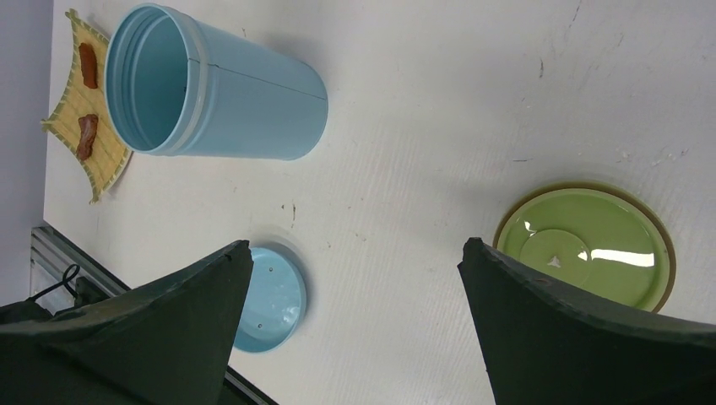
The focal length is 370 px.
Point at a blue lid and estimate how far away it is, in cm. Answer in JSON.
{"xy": [274, 305], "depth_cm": 40.6}
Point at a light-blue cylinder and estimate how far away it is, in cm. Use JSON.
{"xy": [209, 96], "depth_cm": 24.5}
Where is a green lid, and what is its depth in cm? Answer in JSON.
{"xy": [580, 231], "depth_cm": 25.4}
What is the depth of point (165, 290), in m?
0.090
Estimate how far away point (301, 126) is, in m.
0.336
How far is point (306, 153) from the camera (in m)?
0.378
